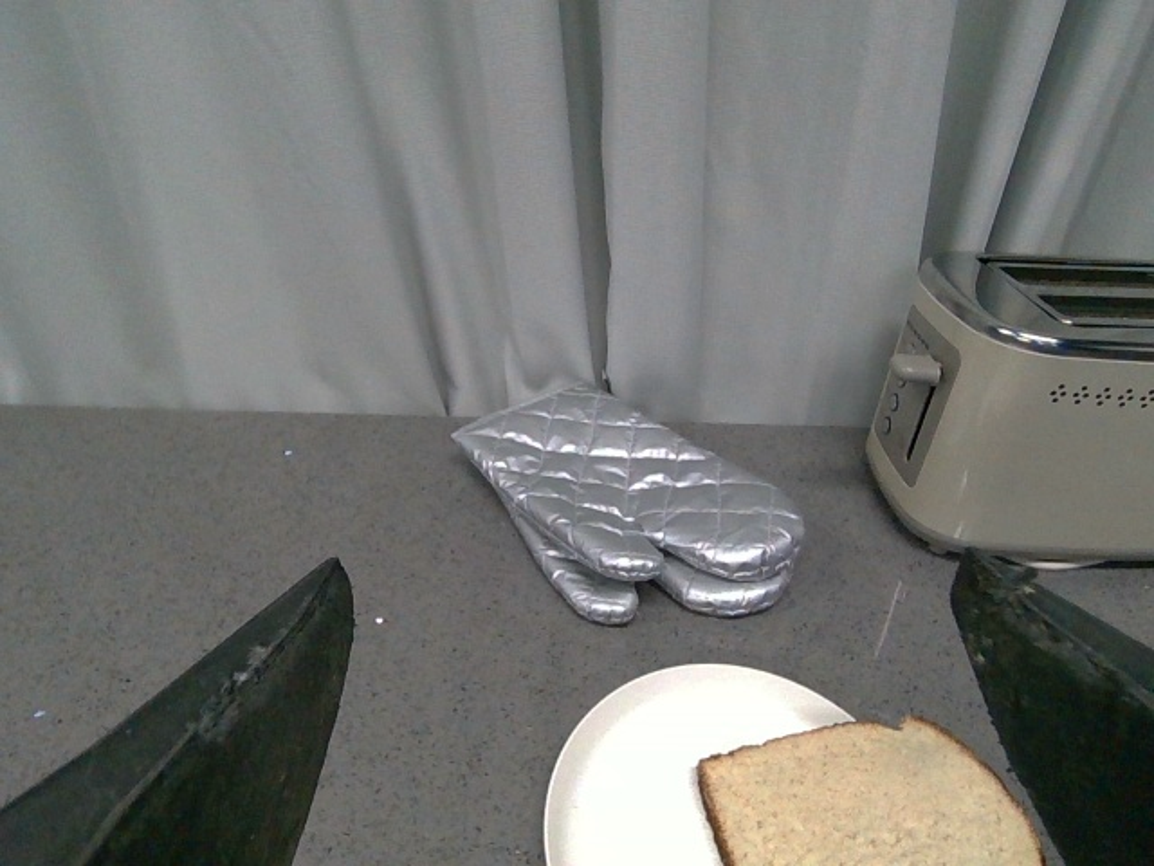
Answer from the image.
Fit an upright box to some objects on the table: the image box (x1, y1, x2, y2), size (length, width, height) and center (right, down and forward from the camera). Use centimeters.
- silver oven mitt: [510, 511, 638, 626], [11.7, 3.1, 2.0], [-1.0, 9.8, 49.3] cm

